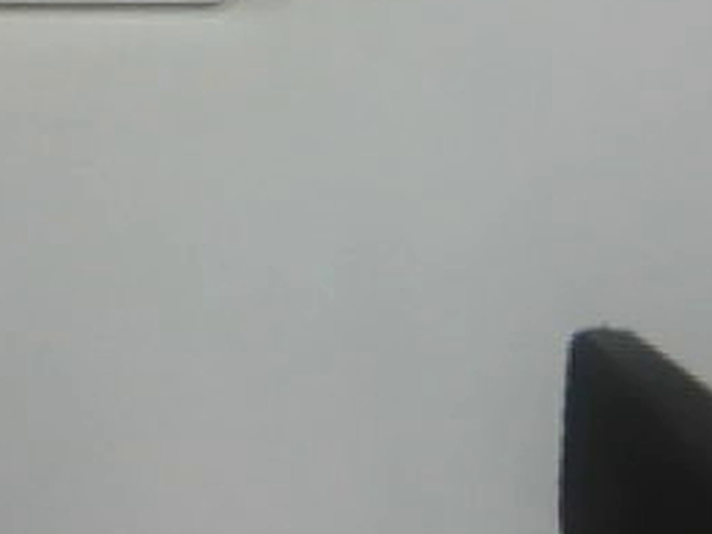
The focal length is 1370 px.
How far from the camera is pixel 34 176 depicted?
1.374ft

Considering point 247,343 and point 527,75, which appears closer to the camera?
point 247,343

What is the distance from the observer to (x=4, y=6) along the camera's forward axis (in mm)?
454

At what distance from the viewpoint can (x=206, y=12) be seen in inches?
18.11

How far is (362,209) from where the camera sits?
0.420 metres

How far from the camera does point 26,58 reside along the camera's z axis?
17.49 inches

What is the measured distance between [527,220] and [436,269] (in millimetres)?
34

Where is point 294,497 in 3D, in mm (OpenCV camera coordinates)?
(-17, 59, 370)

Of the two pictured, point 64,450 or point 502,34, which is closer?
point 64,450

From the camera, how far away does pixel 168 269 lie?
15.91 inches

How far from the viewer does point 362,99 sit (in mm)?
444

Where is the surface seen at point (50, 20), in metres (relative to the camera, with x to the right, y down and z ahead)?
(-0.104, -0.083, 0.455)

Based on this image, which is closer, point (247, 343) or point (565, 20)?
point (247, 343)

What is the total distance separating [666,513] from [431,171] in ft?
1.080

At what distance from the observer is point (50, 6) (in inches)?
17.93

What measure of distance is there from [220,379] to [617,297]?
0.383ft

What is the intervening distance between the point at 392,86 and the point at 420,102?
0.011 m

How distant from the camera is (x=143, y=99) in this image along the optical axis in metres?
0.438

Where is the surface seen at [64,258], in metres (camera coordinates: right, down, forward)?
(-0.086, -0.002, 0.403)

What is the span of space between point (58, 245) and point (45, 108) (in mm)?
54
